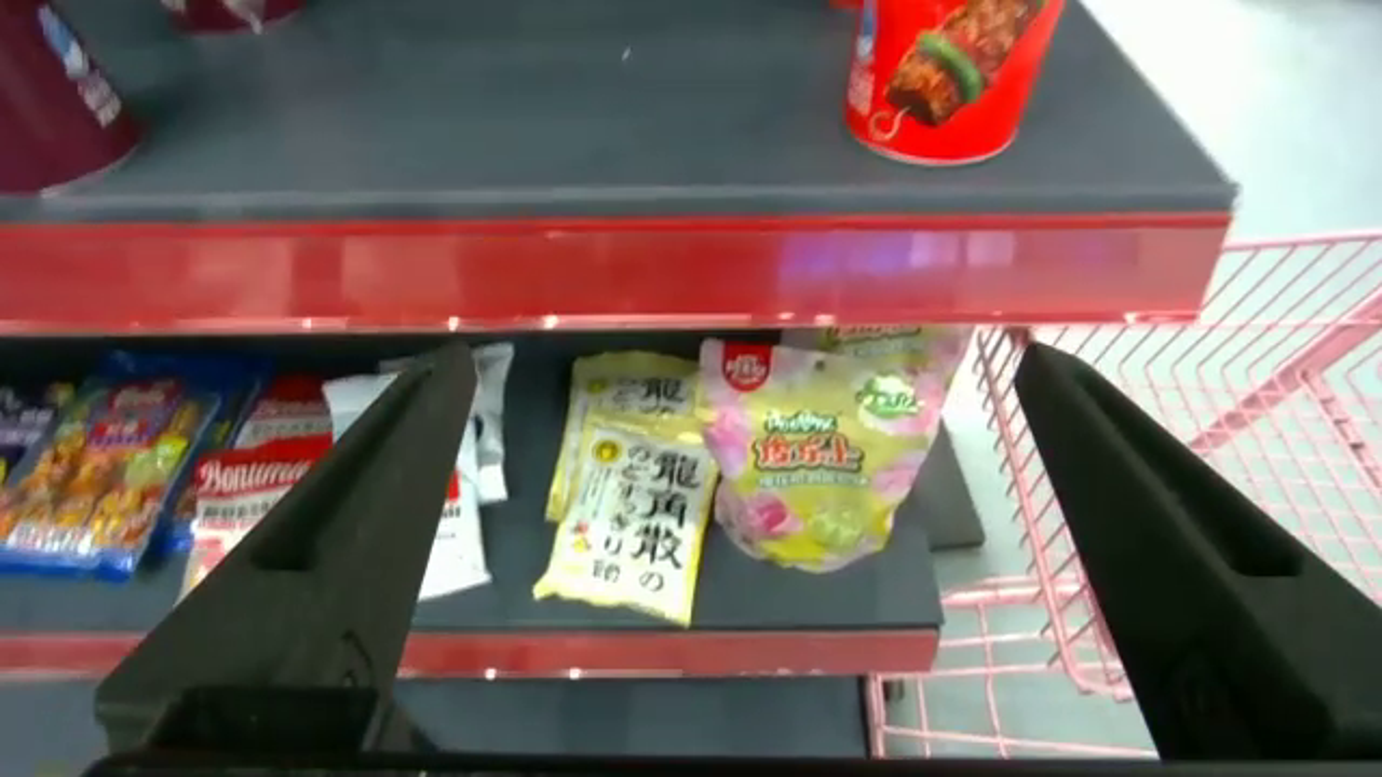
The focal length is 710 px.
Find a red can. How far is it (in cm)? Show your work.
Pixel: (946, 52)
Endpoints: (849, 82), (1033, 82)
Size in the image = 1033 - 849 = 184 px
Physical size ≈ 6.1 cm
Depth = focal length · physical size / size in the image = 710 · 6.1 / 184 = 23.5 cm
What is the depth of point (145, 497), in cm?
63.6
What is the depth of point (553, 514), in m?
0.631
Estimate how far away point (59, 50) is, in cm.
24.6
